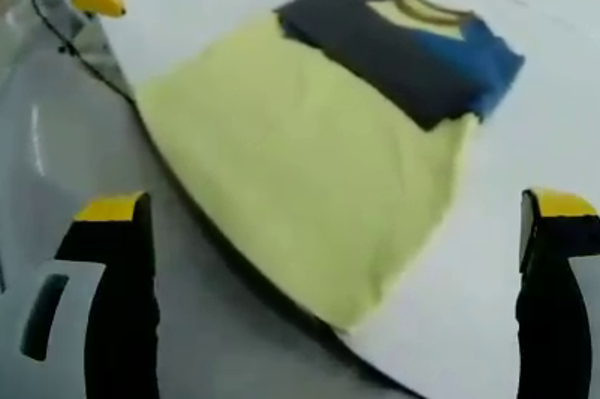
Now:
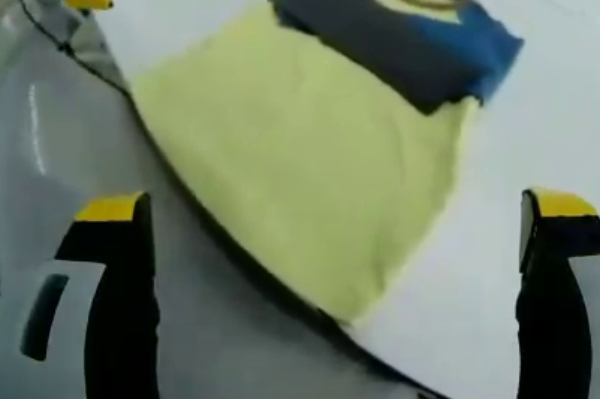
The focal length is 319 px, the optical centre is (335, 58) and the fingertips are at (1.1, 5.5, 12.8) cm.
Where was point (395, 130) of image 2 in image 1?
[396, 145]
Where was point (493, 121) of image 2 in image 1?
[493, 137]
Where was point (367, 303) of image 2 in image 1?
[363, 311]
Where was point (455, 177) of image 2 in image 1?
[453, 192]
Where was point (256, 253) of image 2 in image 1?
[256, 259]
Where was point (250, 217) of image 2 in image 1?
[251, 222]
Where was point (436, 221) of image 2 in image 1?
[434, 233]
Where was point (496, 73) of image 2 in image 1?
[496, 90]
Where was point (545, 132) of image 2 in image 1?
[544, 148]
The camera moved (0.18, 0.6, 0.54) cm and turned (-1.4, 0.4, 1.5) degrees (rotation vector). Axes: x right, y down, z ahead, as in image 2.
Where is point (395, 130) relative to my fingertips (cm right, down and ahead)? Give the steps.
In image 1: (396, 145)
Lens distortion: small
Without the rotation = (396, 145) rotated by (1.4, -0.4, -1.5) degrees = (395, 135)
Disparity in y = 135 - 130 = 5 px, too small to triangulate
Depth ≈ 29.0 cm
Right of the camera ≈ 5.7 cm
Down from the camera ≈ 6.9 cm
Offset = (right, down, depth) - fingertips = (5.7, 6.9, 29.0) - (1.1, 5.5, 12.8) = (4.6, 1.4, 16.2) cm
Between the fingers? no
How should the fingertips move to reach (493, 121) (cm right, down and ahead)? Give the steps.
In image 1: (493, 137)
Lens distortion: too large to triangulate
Depth ≈ 28.9 cm
Right of the camera ≈ 16.0 cm
Down from the camera ≈ 6.5 cm
Offset = (right, down, depth) - fingertips = (16.0, 6.5, 28.9) - (1.1, 5.5, 12.8) = (14.9, 1.0, 16.1) cm
Between the fingers? no
